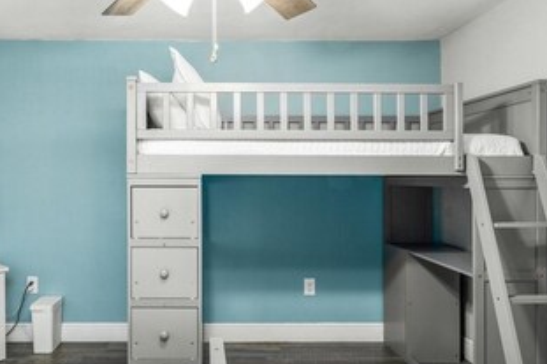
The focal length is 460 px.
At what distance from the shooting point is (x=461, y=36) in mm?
3457

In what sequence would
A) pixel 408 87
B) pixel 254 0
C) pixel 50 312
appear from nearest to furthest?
pixel 254 0
pixel 408 87
pixel 50 312

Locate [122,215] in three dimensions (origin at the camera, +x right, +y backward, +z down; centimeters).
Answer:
(-116, -335, 25)

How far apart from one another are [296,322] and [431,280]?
1000mm

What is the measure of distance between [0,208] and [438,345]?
128 inches

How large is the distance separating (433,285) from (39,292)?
2.81 m

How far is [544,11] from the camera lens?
2.67m

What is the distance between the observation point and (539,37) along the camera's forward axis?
8.94 ft

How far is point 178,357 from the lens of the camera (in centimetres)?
240

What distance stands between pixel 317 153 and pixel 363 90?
1.34 feet

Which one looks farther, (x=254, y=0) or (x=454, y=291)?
(x=454, y=291)

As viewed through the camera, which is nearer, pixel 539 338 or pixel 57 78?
pixel 539 338

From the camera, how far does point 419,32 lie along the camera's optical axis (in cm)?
351

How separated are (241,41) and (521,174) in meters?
2.04

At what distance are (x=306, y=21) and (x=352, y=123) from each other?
1.06 m

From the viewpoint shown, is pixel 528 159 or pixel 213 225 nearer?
pixel 528 159

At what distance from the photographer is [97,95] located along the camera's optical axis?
3.32 meters

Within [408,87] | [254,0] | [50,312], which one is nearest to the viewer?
[254,0]

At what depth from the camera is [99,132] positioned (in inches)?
131

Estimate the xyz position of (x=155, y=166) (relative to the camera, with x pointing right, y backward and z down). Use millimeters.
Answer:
(-632, -2357, -83)

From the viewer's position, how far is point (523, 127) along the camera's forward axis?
2741mm

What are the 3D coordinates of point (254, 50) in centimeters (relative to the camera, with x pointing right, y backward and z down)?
(-18, -352, -101)

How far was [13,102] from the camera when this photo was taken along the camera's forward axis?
322 cm
